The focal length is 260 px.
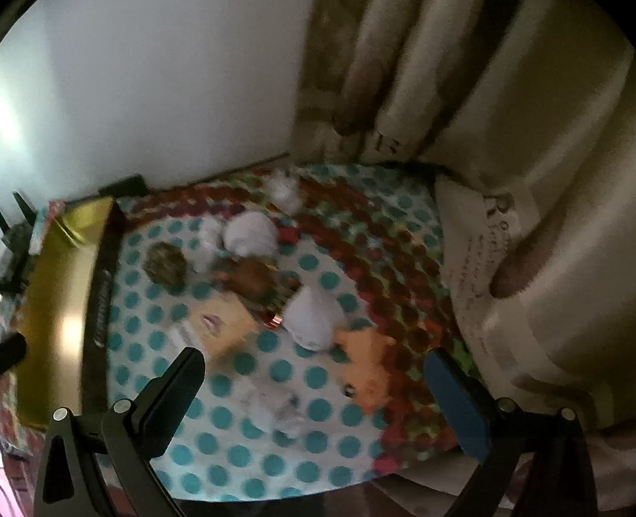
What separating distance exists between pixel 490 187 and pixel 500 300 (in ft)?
0.687

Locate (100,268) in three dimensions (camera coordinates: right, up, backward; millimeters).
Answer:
(-270, -7, -242)

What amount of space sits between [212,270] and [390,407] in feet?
0.841

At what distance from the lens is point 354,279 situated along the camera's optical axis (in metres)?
0.309

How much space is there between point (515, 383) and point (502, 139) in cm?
29.0

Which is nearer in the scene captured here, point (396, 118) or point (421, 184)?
point (396, 118)

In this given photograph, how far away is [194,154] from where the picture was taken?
360 mm

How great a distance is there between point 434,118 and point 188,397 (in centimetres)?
37.5

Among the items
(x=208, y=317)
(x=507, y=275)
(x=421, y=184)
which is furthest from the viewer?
(x=421, y=184)

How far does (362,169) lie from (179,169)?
1.013 feet

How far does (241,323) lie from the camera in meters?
0.238

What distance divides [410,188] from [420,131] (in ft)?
0.367

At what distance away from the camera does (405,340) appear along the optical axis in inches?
10.61

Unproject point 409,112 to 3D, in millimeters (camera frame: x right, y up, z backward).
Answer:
(117, 190, -285)

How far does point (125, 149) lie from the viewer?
1.004ft

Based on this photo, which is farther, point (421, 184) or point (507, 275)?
point (421, 184)

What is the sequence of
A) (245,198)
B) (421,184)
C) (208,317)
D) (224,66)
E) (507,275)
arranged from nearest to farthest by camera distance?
(507,275) < (208,317) < (224,66) < (245,198) < (421,184)

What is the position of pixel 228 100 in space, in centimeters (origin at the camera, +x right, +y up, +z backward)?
(-12.4, 22.6, -30.5)

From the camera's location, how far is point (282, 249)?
1.065 ft

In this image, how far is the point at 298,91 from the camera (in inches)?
11.98

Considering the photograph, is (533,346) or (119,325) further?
(119,325)

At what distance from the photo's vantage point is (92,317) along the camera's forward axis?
0.679ft

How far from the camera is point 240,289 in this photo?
25.9cm
